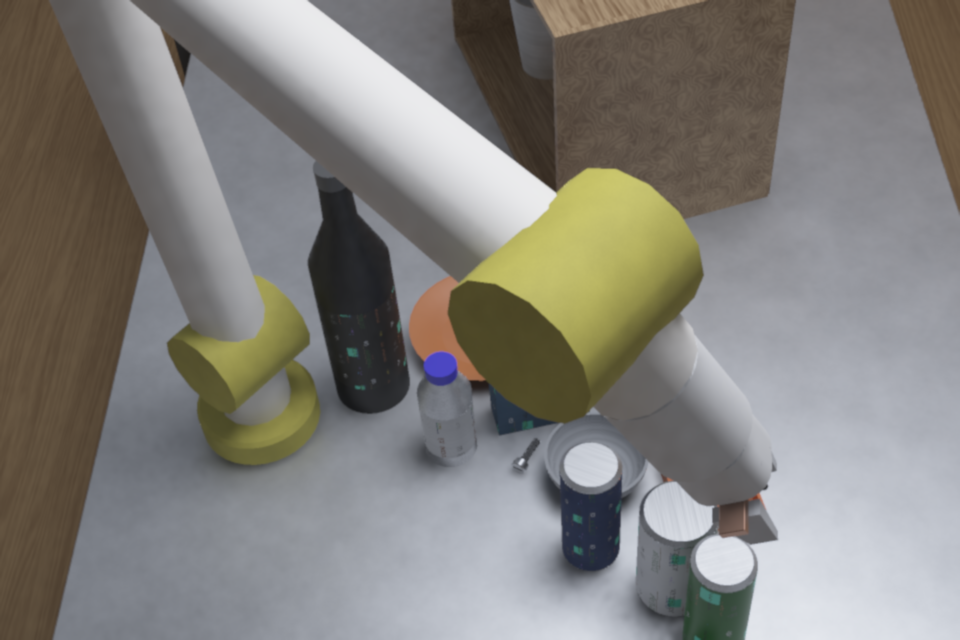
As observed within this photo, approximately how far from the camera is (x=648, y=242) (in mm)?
656

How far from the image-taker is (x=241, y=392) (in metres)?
1.215

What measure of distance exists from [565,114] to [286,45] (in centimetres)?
60.5

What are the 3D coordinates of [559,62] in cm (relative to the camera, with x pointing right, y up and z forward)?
(7.6, 24.7, 127.5)

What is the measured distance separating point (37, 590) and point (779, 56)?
5.259 feet

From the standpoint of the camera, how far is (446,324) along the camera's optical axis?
140.7cm

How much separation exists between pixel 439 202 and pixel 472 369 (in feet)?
2.214

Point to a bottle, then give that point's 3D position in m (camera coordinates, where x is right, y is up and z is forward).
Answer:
(357,303), at (-0.112, 0.015, 1.216)

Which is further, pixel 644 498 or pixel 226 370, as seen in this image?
pixel 226 370

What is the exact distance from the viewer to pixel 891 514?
4.020 ft

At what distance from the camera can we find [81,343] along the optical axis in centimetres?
266.8

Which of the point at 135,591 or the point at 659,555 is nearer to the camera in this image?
the point at 659,555

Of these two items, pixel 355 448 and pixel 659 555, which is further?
pixel 355 448

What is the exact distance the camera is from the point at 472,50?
1706mm

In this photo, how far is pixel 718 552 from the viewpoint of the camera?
1058mm

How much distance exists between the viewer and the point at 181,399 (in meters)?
1.367

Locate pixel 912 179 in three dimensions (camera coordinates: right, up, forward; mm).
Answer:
(491, 160, 1512)

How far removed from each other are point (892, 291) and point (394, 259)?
53.7cm
